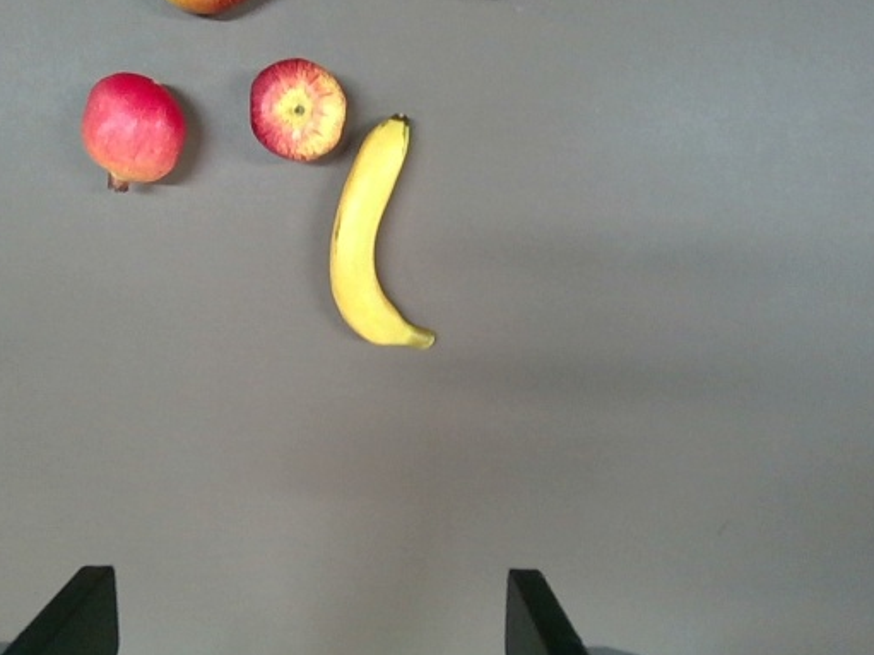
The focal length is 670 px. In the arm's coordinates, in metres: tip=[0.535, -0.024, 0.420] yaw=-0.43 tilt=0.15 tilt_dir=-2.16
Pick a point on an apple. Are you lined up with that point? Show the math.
Apple: pixel (300, 101)
Going straight down, the gripper lands at: (350, 315)
Gap right in the image ≈ -0.033 m
Gap up in the image ≈ 0.162 m
Image right, in the arm's axes = (cos(yaw), sin(yaw)) = (cos(-0.43), sin(-0.43)) = (0.909, -0.417)
Image up, in the arm's axes = (-sin(yaw), cos(yaw)) = (0.417, 0.909)
Move = gap right * image right + gap up * image up = -0.033 * (0.909, -0.417) + 0.162 * (0.417, 0.909) = (0.038, 0.161) m
Target = tip + move = (0.535, -0.024) + (0.038, 0.161) = (0.573, 0.137) m
Length of the move = sqrt(0.038^2 + 0.161^2) = 0.165 m
Lined up (within 0.02 m)? 0.165 >= 0.02, so no
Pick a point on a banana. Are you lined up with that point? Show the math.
Banana: pixel (365, 306)
Going straight down, the gripper lands at: (350, 315)
Gap right in the image ≈ 0.012 m
Gap up in the image ≈ 0.008 m
Image right, in the arm's axes = (cos(yaw), sin(yaw)) = (cos(-0.43), sin(-0.43)) = (0.909, -0.417)
Image up, in the arm's axes = (-sin(yaw), cos(yaw)) = (0.417, 0.909)
Move = gap right * image right + gap up * image up = 0.012 * (0.909, -0.417) + 0.008 * (0.417, 0.909) = (0.014, 0.002) m
Target = tip + move = (0.535, -0.024) + (0.014, 0.002) = (0.549, -0.022) m
Length of the move = sqrt(0.014^2 + 0.002^2) = 0.014 m
Lined up (within 0.02 m)? 0.014 < 0.02, so yes
